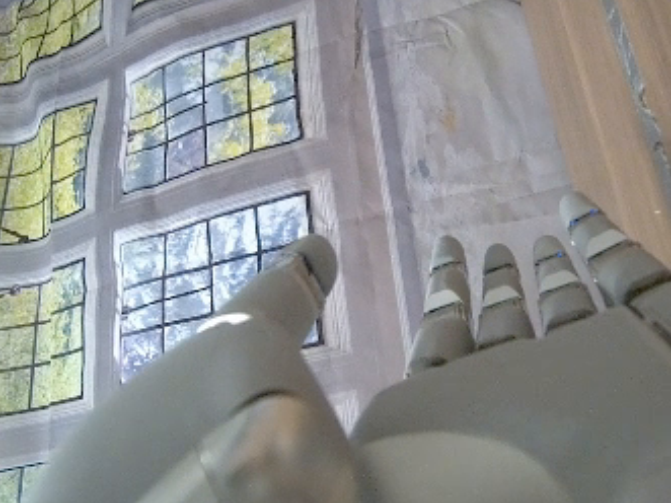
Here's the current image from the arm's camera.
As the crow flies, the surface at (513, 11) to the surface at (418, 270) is 0.31 m.
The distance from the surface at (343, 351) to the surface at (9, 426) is 0.50 m.
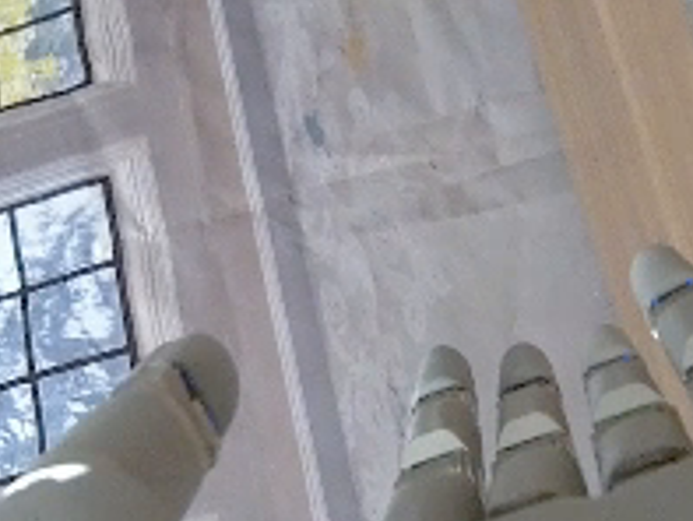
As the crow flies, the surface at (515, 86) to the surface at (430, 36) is 0.07 m.
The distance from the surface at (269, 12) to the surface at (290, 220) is 0.14 m.
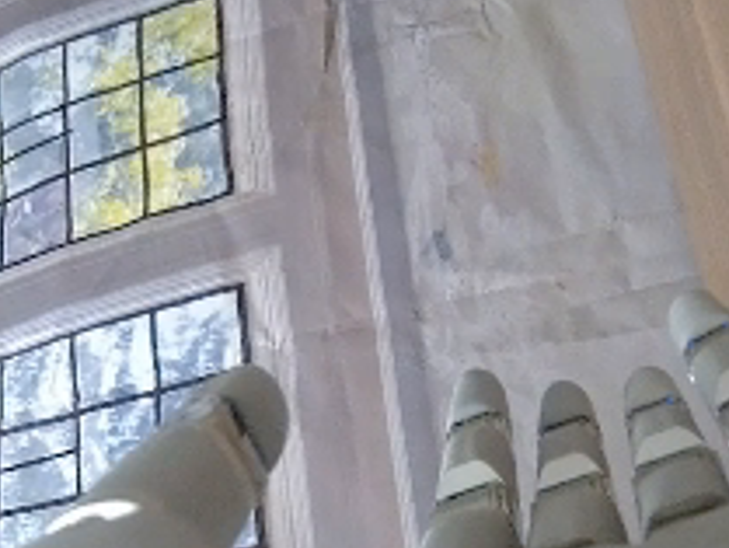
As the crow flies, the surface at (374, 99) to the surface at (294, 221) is 0.10 m.
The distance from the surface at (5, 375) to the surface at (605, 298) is 0.44 m.
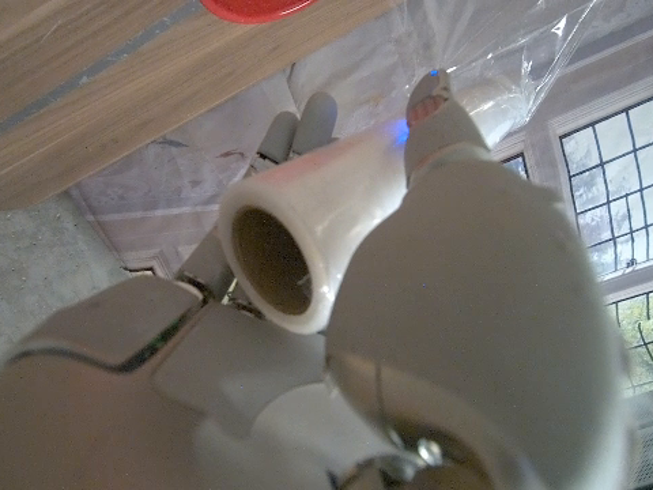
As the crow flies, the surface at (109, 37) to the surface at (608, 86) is 0.73 m.
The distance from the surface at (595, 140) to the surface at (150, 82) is 0.72 m.
